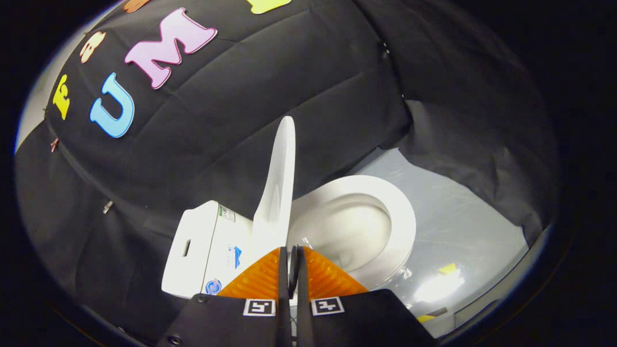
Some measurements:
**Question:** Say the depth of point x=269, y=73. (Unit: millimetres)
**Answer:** 637 millimetres

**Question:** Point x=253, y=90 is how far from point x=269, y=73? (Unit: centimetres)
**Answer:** 11.1 centimetres

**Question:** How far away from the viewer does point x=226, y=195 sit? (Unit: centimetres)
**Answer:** 104.6 centimetres

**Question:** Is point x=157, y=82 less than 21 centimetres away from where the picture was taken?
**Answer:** no

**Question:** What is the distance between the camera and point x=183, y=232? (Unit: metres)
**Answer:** 0.500 metres

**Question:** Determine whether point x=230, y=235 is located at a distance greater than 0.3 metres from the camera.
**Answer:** yes

